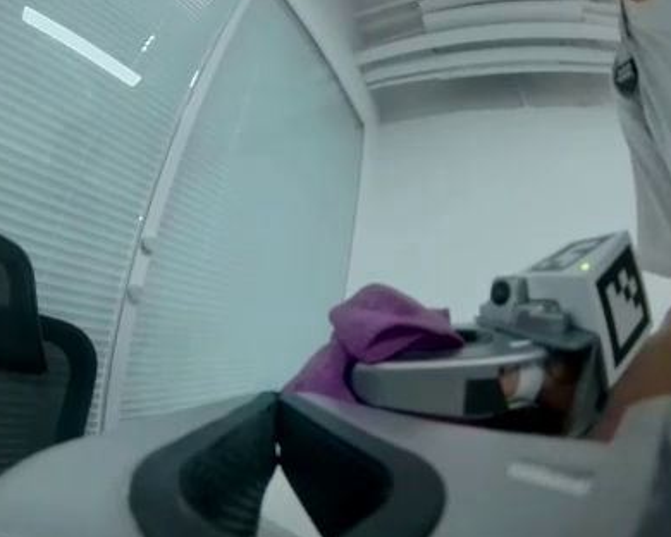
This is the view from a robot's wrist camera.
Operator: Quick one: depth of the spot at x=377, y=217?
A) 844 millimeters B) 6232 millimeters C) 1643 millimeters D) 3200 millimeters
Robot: C
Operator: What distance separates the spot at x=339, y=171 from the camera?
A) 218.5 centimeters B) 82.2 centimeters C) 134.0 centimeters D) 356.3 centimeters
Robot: C
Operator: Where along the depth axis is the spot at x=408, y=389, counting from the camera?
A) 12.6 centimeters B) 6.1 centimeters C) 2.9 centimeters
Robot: A
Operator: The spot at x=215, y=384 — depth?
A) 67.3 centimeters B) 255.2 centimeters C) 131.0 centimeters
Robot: A
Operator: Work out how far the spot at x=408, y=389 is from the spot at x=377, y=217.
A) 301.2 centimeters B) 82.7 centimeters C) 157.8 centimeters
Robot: C
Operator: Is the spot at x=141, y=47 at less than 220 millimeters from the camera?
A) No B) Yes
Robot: A
